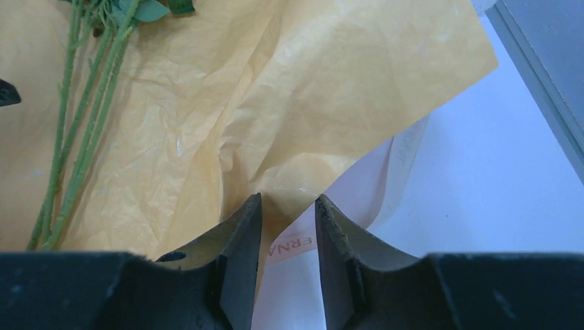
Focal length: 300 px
To get my fingers lined up with the stem at [76, 20], which way and how far do I move sideways?
21.6 centimetres to the left

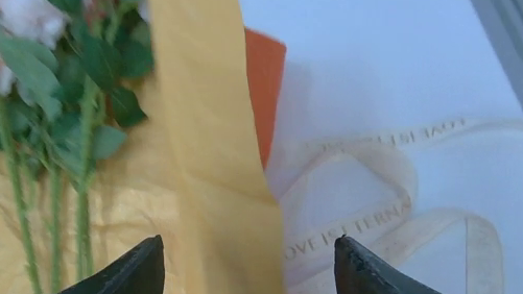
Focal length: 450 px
To get my fingers lined up with the stem at [4, 125], which way and how far do I move sideways?
19.6 centimetres to the left

